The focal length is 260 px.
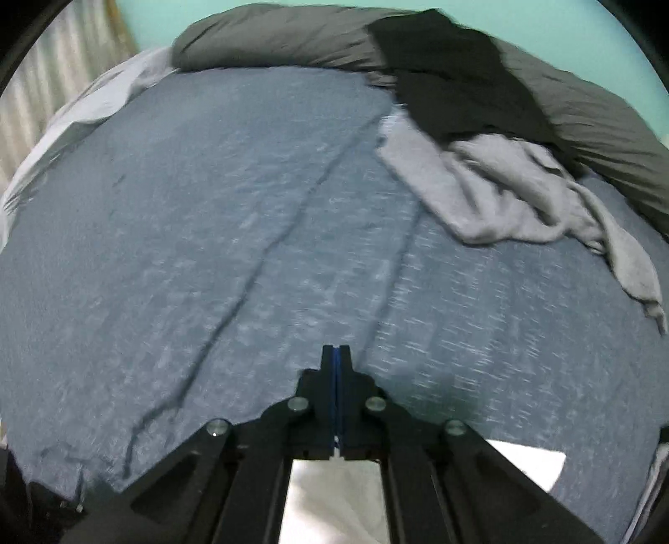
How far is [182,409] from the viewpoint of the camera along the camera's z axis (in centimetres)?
17.0

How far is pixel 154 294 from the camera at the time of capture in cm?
21.4

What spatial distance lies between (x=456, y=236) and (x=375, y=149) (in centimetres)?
16.1

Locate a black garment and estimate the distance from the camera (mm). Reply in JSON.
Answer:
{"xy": [452, 79], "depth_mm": 320}

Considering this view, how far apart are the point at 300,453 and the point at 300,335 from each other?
0.135m

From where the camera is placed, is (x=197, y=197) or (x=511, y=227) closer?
(x=511, y=227)

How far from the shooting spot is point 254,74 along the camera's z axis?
46.9cm

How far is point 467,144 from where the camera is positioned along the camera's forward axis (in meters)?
0.244

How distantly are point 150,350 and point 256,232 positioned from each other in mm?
155

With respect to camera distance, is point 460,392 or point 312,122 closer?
point 460,392

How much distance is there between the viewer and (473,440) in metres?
0.058

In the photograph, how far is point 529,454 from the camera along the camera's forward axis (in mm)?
135

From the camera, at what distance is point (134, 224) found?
0.844 ft

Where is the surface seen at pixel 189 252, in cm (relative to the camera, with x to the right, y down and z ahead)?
(-15.1, -3.8, 23.4)

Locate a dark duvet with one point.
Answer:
(272,37)

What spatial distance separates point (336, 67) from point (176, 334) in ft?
2.025

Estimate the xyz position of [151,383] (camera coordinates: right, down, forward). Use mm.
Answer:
(-165, 84, 178)

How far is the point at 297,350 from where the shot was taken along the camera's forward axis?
192mm
